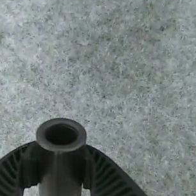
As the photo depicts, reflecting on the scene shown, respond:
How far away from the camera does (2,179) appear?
0.10 metres

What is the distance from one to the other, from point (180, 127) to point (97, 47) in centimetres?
7.5

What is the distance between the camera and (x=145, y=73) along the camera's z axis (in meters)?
0.19

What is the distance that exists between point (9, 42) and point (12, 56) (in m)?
0.01

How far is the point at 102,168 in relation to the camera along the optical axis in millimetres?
113

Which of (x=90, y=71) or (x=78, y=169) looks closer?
(x=78, y=169)

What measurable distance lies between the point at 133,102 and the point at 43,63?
0.07 m

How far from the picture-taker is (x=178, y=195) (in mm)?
192

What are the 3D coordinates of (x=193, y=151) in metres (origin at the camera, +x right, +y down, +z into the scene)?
(0.061, 0.034, 0.191)

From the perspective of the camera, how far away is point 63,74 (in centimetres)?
19.7

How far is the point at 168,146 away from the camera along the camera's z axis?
0.630 ft

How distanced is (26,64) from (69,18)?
0.04m

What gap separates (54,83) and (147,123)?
0.07 metres

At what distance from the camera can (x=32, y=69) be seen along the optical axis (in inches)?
7.80

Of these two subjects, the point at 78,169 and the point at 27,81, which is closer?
the point at 78,169

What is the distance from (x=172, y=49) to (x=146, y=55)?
0.67 inches

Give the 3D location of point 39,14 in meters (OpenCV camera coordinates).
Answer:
(-0.040, -0.057, 0.198)

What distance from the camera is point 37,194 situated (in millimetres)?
198

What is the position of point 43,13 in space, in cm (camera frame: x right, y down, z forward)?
(-3.7, -5.8, 19.8)

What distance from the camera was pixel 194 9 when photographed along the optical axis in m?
0.19

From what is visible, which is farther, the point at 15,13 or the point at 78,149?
the point at 15,13
